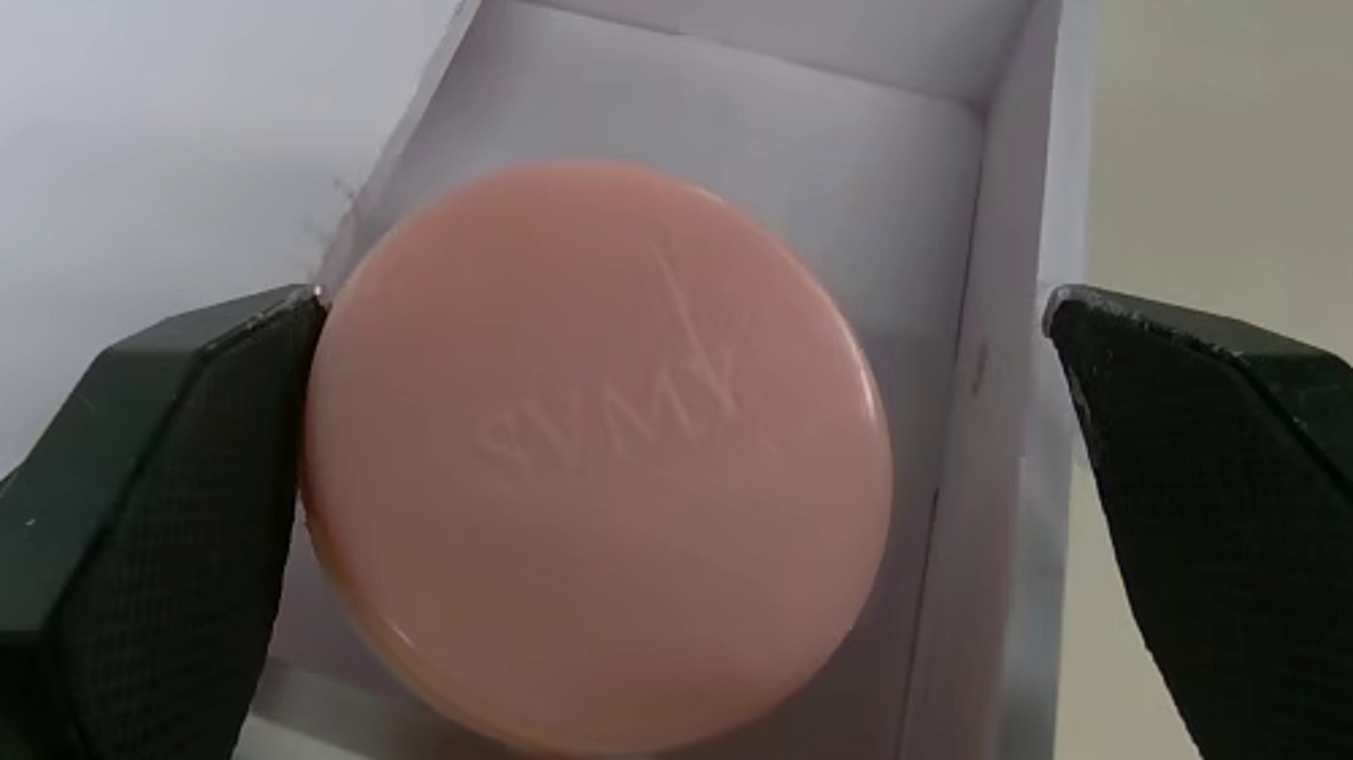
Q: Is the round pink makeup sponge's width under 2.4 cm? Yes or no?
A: no
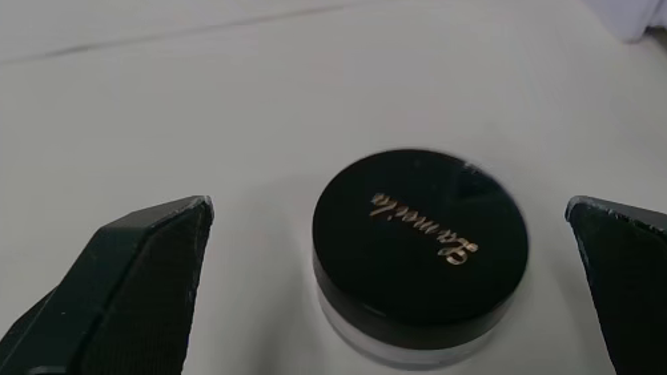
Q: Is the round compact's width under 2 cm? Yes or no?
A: no
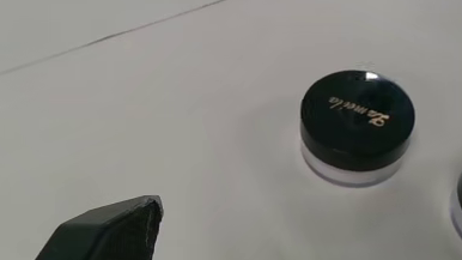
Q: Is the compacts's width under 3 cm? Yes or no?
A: no
